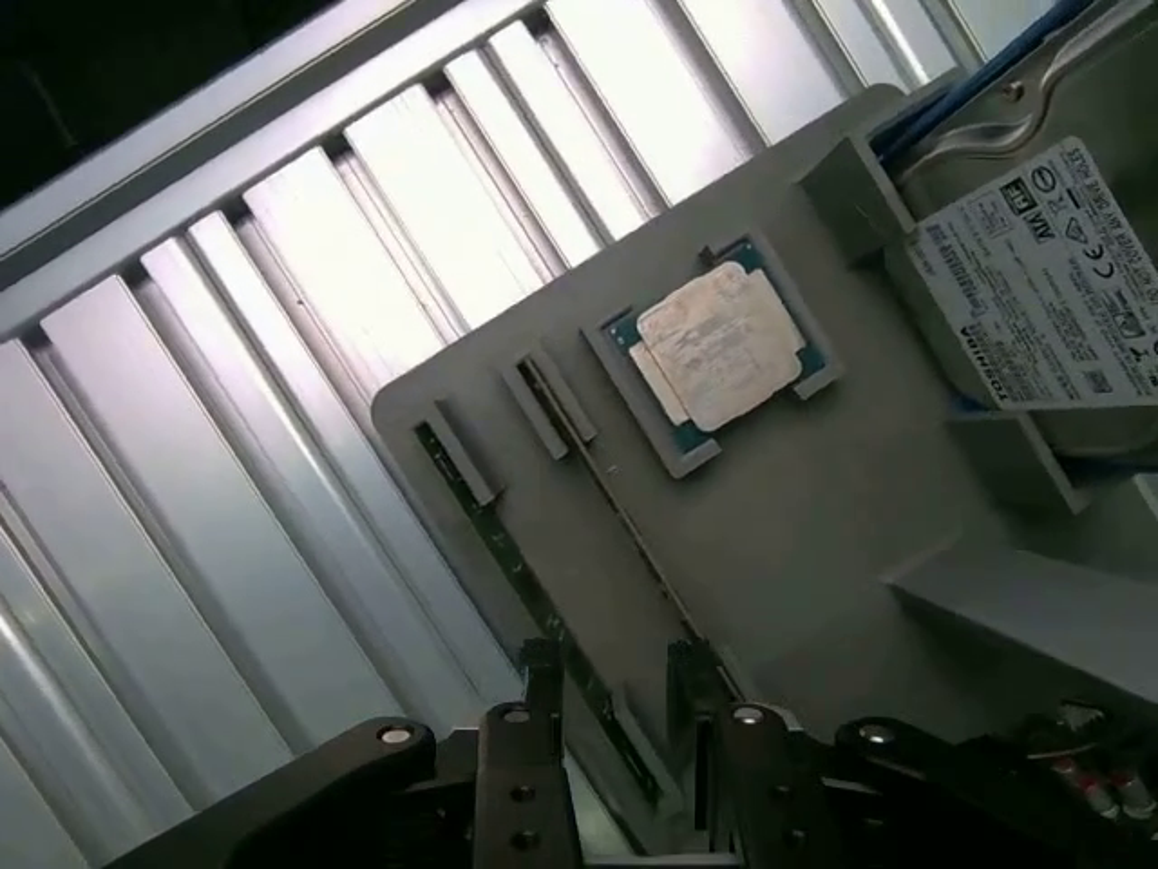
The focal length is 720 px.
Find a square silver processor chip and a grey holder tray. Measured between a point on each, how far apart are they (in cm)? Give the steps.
Square silver processor chip: at (728, 350), depth ≈ 22.2 cm
Grey holder tray: at (815, 525), depth ≈ 23.7 cm
Gap across the image ≈ 6.5 cm
Depth gap = 23.7 − 22.2 = 1.5 cm
Total distance = √(gap across the image² + depth gap²) = √(6.5² + 1.5²) = 6.7 cm
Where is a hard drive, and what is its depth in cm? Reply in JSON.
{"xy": [1041, 272], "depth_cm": 16.7}
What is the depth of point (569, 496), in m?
0.236
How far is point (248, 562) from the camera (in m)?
0.239
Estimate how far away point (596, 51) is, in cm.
23.9
